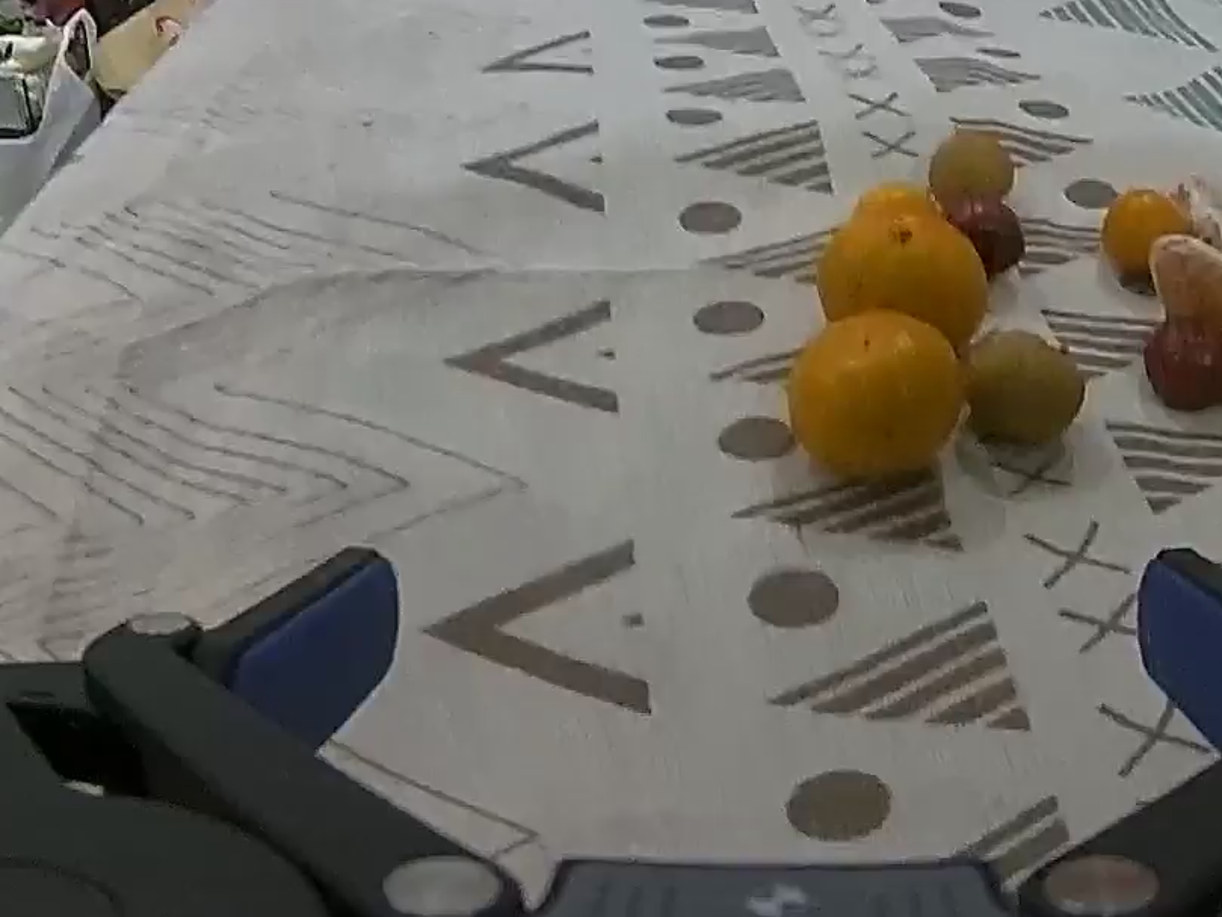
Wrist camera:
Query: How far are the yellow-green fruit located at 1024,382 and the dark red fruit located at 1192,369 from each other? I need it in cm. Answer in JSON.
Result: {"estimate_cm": 5.0}
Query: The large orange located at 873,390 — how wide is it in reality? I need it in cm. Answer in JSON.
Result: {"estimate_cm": 3.9}
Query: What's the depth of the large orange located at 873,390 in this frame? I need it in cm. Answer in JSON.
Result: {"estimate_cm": 24.1}
